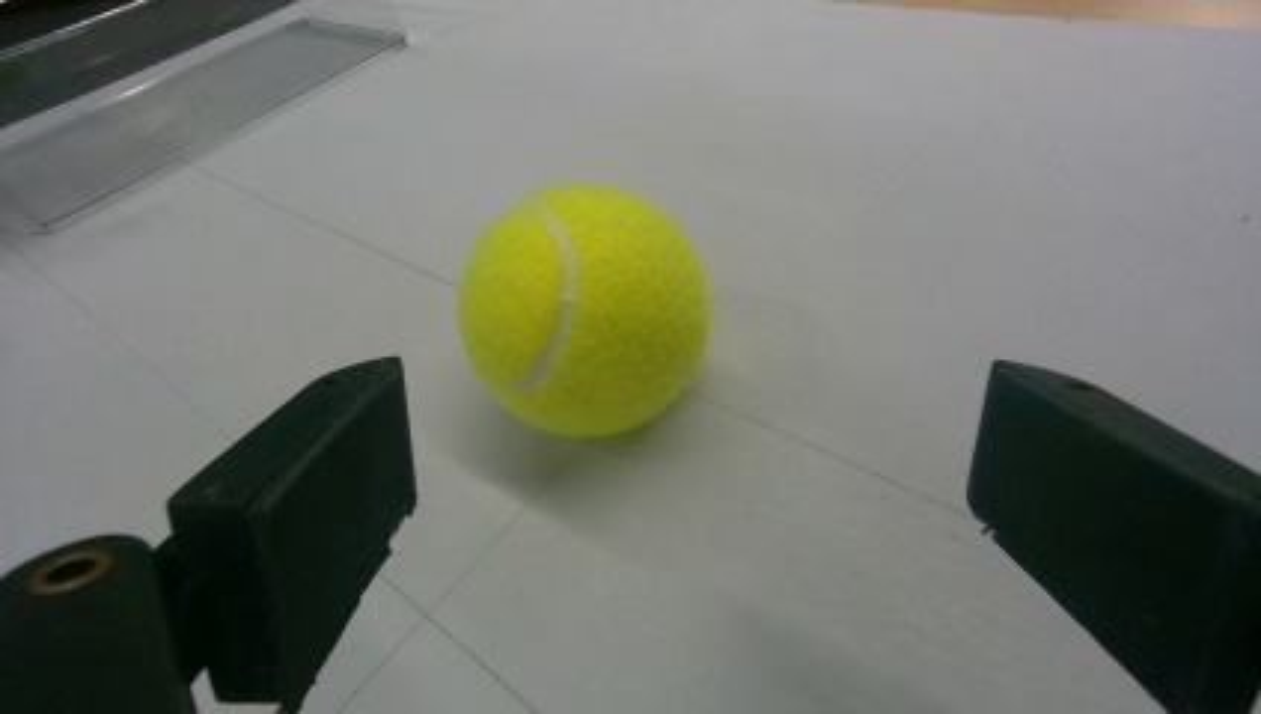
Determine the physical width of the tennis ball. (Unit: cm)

6.2 centimeters.

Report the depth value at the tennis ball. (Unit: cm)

14.5 centimeters.

